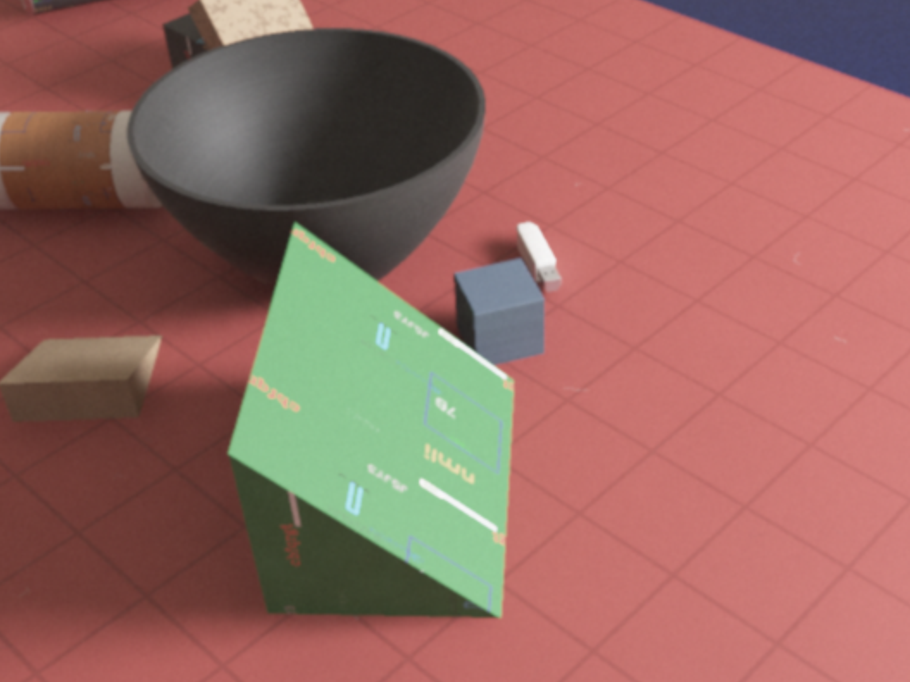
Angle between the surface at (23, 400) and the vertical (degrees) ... 0
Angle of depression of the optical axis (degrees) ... 40
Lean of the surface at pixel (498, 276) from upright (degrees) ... 90
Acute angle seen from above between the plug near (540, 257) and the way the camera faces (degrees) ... 12
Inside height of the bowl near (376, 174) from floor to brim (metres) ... 0.08
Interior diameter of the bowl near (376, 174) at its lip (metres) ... 0.16
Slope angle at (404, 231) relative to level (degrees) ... 64
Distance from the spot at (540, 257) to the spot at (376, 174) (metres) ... 0.11
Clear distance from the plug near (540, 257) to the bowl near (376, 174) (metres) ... 0.04
